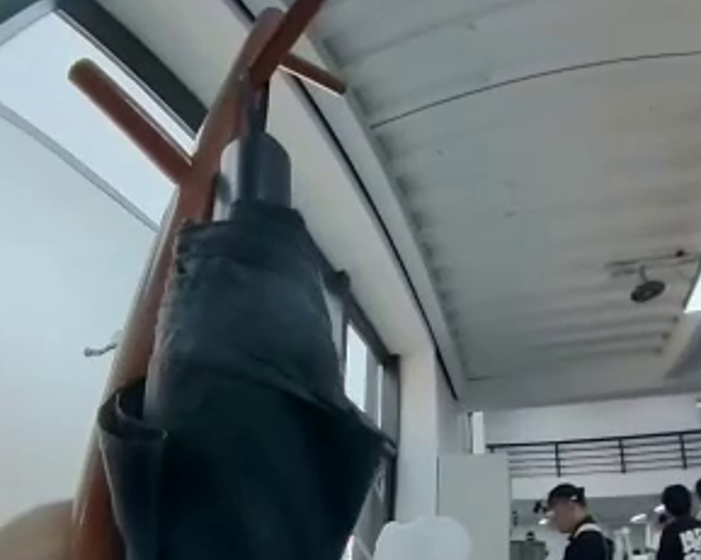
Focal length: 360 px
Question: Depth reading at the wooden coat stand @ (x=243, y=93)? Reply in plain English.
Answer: Along the camera's viewing axis, the wooden coat stand @ (x=243, y=93) is 0.22 meters out.

